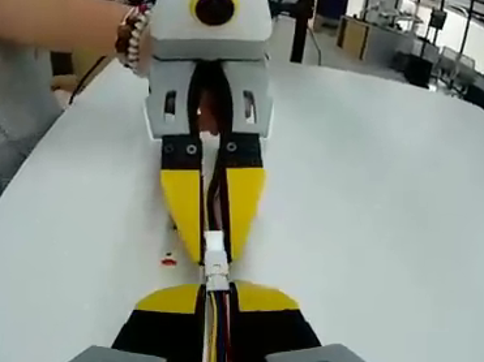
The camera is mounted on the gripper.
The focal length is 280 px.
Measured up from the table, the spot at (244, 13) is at 0.141 metres.
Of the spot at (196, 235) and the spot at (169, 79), the spot at (169, 79) is higher.
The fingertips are 0.037 metres off the table.
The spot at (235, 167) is 0.068 metres above the table.
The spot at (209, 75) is 0.093 metres above the table.
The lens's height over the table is 0.157 metres.
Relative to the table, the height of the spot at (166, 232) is 0.000 metres.
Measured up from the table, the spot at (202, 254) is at 0.040 metres.
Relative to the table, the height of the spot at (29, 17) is 0.137 metres.
